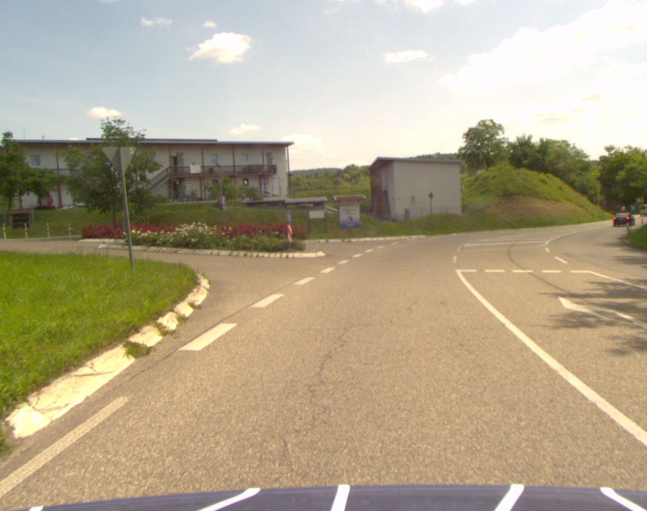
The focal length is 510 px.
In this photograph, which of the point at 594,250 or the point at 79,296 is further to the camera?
the point at 594,250

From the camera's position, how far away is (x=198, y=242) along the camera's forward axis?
2299 centimetres

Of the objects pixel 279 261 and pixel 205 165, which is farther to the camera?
pixel 205 165

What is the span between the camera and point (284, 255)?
2100 centimetres

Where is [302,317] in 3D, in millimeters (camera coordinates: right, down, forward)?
(-325, 1025, 8745)

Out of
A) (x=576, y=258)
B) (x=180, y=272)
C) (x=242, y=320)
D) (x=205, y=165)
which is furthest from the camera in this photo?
(x=205, y=165)

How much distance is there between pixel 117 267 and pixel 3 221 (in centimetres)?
3295

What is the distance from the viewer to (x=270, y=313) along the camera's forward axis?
923 cm

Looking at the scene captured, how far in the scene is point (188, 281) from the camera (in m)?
11.5

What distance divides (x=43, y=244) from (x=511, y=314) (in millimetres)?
28297

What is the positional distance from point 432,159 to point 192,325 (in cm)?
4574

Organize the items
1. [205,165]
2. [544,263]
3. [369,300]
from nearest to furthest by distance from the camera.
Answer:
1. [369,300]
2. [544,263]
3. [205,165]

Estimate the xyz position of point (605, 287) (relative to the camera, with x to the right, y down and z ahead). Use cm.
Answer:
(643, 72, 1143)

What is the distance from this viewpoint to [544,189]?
69551mm

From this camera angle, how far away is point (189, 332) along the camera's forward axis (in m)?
7.77

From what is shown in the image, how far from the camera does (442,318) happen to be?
326 inches

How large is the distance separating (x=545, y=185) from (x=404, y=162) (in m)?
34.0

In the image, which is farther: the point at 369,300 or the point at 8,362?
the point at 369,300

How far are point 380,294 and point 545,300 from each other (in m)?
3.21

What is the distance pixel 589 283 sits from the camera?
12167 mm

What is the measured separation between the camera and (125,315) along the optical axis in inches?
308

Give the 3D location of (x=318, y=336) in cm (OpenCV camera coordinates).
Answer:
(-4, 114, 737)

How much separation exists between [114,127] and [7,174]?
1224cm
